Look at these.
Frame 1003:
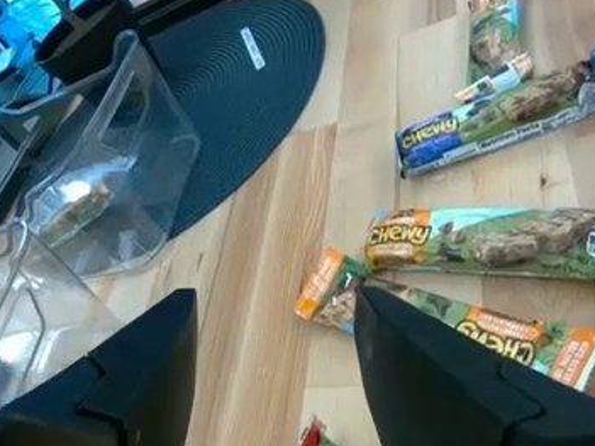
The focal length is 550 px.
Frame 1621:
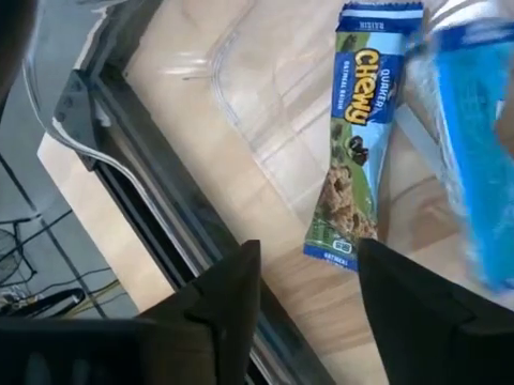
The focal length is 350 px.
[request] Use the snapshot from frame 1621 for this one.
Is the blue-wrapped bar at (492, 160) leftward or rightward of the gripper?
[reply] Right
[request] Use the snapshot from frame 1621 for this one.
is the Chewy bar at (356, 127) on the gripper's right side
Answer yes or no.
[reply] Yes
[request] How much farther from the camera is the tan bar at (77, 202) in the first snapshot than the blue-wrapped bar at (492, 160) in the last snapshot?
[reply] 0.220 m
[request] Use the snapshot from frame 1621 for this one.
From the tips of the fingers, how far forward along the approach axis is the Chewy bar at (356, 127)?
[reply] 0.072 m
